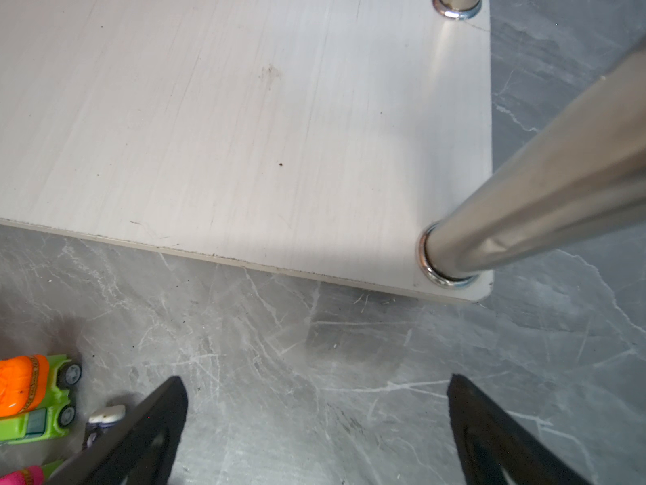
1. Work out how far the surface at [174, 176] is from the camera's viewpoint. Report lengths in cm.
It's 14.7 centimetres away.
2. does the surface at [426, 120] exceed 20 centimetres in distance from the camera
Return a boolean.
false
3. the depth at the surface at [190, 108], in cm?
15.8 centimetres, roughly.
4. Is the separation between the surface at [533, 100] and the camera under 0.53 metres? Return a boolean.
true
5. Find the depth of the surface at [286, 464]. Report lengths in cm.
About 16.9 centimetres from the camera.
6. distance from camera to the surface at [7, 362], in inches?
That's 6.1 inches.
